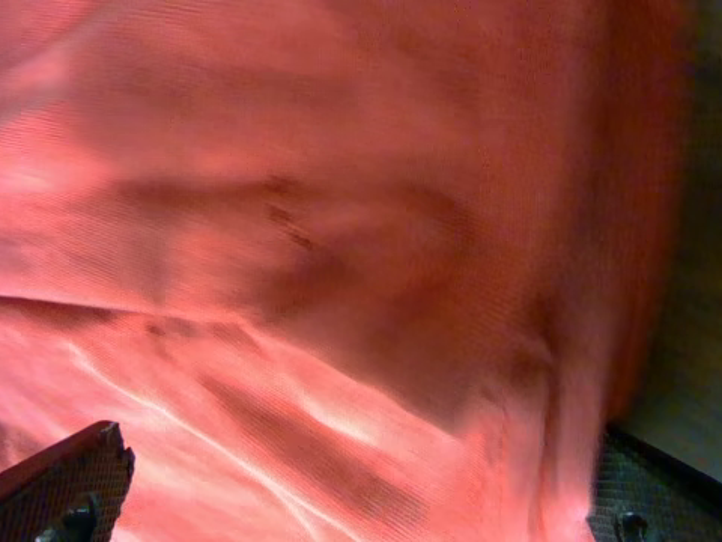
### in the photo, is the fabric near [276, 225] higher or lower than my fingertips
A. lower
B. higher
B

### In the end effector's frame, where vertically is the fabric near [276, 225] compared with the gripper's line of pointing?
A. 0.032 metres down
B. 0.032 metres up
B

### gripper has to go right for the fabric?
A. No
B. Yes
A

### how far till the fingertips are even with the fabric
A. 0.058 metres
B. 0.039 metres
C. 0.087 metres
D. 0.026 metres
B

